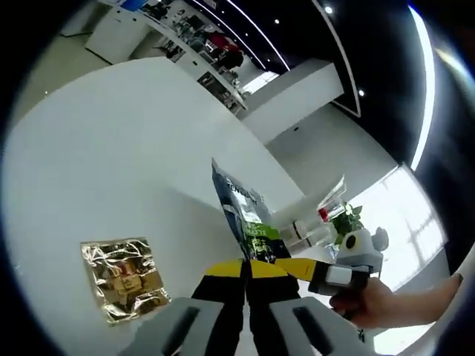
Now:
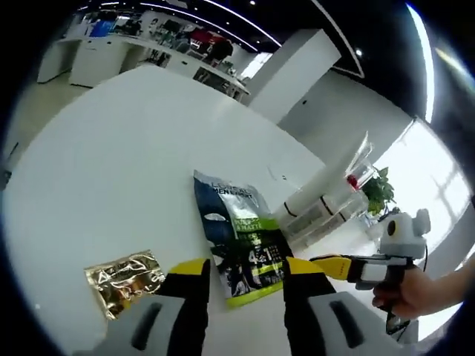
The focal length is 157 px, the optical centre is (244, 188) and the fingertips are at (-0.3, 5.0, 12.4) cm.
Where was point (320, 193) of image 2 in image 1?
[293, 218]
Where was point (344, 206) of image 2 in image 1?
[311, 233]
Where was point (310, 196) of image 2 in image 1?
[284, 219]
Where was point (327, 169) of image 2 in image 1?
[304, 198]
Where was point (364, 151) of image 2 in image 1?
[338, 190]
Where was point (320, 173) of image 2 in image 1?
[297, 201]
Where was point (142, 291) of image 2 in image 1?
[132, 273]
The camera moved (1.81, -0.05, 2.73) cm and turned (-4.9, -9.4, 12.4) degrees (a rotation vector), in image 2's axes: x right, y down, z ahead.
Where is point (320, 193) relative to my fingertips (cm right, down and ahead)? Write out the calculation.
Same point in image 1: (293, 218)
Lens distortion: small
With the camera's turn undone = (293, 218) rotated by (4.9, 9.4, -12.4) degrees = (327, 191)
Shift in x = 327 - 320 = 7 px, too small to triangulate
Depth by eye ≈ 17.5 cm
Right of the camera ≈ 9.2 cm
Down from the camera ≈ 0.6 cm
From the fingertips = (right, down, depth) - fingertips = (9.2, 0.6, 17.5) - (-0.3, 5.0, 12.4) = (9.5, -4.4, 5.1) cm
Would the fingertips close on that exact spot? no
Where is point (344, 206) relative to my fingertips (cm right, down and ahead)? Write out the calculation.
Same point in image 1: (311, 233)
Lens distortion: too large to triangulate
Depth by eye ≈ 16.2 cm
Right of the camera ≈ 12.0 cm
Down from the camera ≈ 2.2 cm
From the fingertips = (right, down, depth) - fingertips = (12.0, 2.2, 16.2) - (-0.3, 5.0, 12.4) = (12.3, -2.8, 3.8) cm
Would the fingertips close on that exact spot? no
